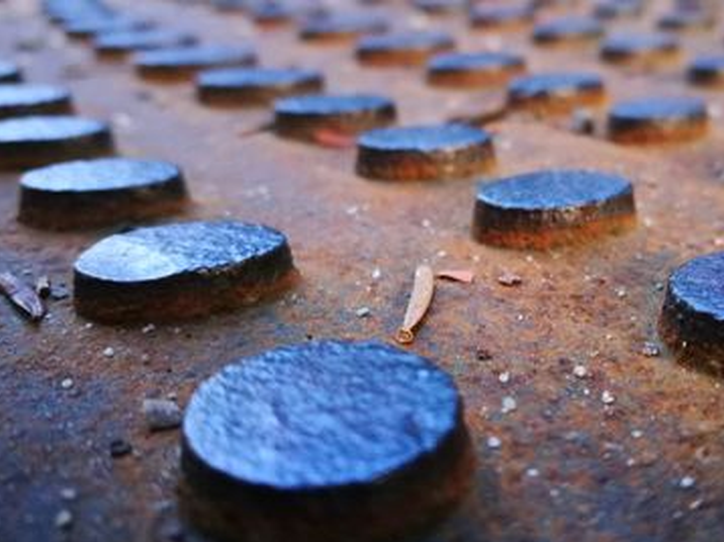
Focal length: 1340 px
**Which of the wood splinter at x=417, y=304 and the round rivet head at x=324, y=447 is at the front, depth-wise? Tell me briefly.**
The round rivet head, by the look of it.

